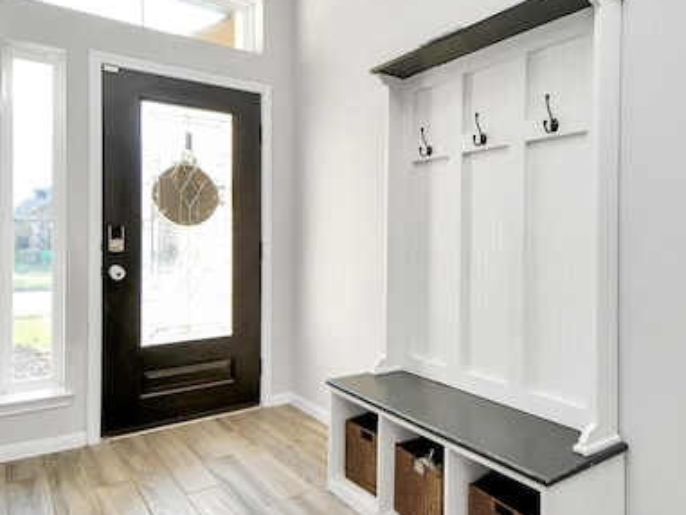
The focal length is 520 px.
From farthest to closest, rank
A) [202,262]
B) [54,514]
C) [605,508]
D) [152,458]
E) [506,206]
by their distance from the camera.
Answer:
1. [202,262]
2. [152,458]
3. [54,514]
4. [506,206]
5. [605,508]

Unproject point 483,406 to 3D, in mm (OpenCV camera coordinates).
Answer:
(544, 563, 1947)

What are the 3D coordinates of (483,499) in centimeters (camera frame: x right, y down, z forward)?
(46, 77, 166)

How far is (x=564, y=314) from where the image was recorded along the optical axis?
174 centimetres

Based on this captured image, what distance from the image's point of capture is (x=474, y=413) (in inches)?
73.8

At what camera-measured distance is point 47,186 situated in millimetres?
2982

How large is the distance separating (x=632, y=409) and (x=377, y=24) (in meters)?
2.21

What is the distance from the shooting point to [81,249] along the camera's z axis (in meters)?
3.00

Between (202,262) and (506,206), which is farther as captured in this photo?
(202,262)

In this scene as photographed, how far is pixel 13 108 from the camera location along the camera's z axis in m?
2.89

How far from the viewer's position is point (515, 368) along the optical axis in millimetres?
1889

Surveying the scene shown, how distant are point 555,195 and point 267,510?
170 centimetres

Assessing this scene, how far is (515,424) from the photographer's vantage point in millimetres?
1757

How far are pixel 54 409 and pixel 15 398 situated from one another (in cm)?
19

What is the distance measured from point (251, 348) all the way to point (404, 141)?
1.77 meters

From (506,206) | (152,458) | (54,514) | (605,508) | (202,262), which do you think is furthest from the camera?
(202,262)

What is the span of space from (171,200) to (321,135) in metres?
0.95

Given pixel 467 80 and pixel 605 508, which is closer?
pixel 605 508

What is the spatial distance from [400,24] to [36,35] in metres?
1.87

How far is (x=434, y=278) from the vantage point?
2306mm

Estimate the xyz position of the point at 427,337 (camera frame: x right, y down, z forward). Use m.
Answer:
(0.40, 0.36, 2.35)

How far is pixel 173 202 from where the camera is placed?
10.5 ft
